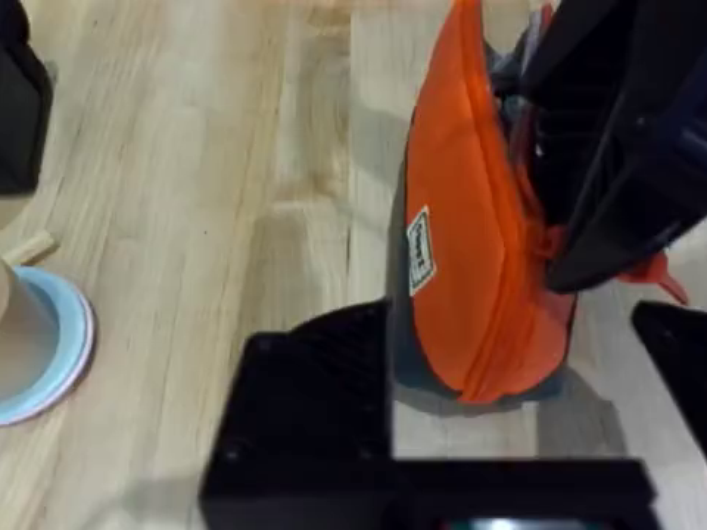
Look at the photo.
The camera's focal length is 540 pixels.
Measure how far the bag seen at [464, 193] and pixel [451, 221] are from each other. Report lengths in m. Just the number.
Answer: 0.012
Can you estimate how far pixel [591, 348] is from pixel [276, 167] (m)? Just the number.
Answer: 0.215
Give the depth of the bag seen at [464, 193] relative to the camera. Report lengths in m. Just the number.
Answer: 0.208
Can you tell how far pixel [591, 348] is from the camera (m)? Just the number.
Answer: 0.289
Pixel [276, 167] and pixel [455, 421]: which is further from the camera?
Answer: pixel [276, 167]
What's the as-the-crow-flies distance from pixel [455, 421] to pixel [598, 383] (m)? Just the number.
Answer: 0.082
Is pixel [451, 221] nearer to the point the photo was taken from than pixel [639, 376]? Write 1 for yes and 0 for no.
Answer: 1
